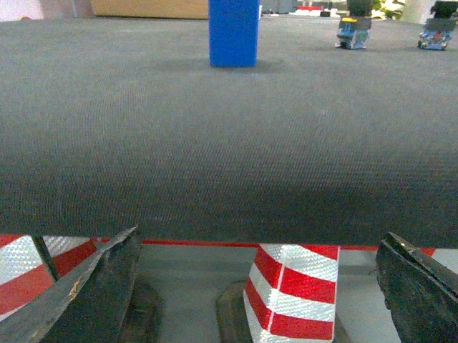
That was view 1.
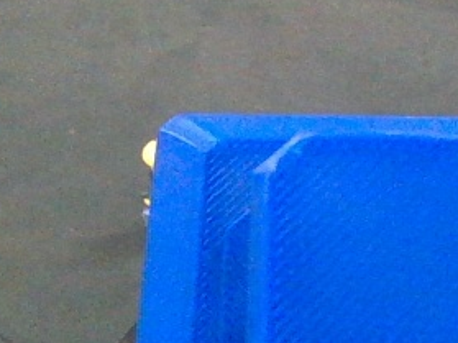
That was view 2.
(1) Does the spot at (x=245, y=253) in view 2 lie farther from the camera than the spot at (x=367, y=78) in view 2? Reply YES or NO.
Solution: NO.
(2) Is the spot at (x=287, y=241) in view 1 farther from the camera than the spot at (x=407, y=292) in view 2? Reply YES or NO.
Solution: YES.
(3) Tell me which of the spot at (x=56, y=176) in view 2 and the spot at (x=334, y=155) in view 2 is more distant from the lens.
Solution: The spot at (x=56, y=176) in view 2.
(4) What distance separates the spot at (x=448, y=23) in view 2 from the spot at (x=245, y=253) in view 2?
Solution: About 96.5 centimetres.
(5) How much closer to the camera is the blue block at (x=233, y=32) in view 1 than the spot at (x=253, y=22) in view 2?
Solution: 68.2 centimetres.
